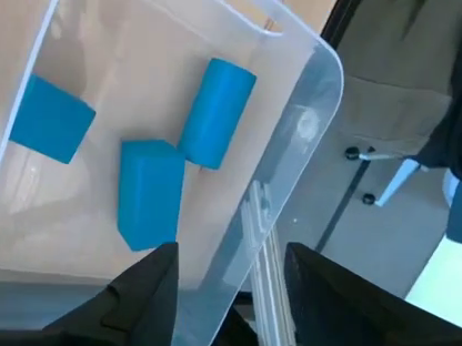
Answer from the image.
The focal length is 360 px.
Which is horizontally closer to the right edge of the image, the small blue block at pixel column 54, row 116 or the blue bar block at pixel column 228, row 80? The blue bar block
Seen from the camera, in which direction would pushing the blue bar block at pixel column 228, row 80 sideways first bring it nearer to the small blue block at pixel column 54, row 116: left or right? Left
